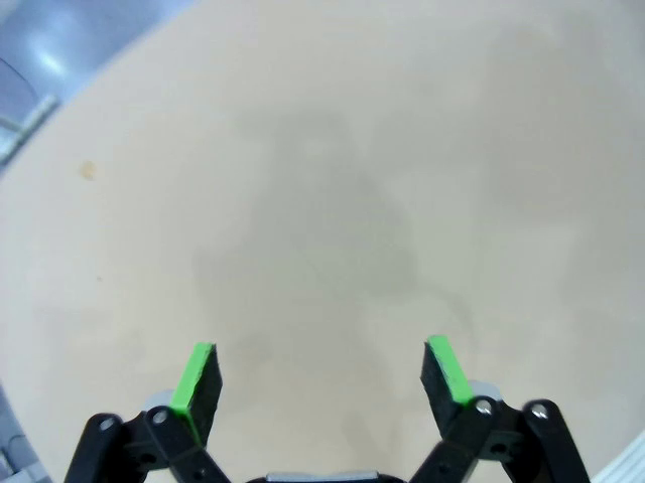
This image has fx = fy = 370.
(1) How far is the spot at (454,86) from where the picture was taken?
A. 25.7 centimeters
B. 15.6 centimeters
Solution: A
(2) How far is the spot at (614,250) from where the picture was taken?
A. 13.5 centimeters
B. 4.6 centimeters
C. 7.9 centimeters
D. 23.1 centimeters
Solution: D
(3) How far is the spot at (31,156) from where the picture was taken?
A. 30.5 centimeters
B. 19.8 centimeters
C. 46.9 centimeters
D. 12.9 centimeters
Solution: A
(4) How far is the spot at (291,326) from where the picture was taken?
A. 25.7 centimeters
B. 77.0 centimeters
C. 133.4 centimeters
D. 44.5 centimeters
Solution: A
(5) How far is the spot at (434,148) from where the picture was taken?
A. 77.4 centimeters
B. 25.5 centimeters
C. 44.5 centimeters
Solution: B
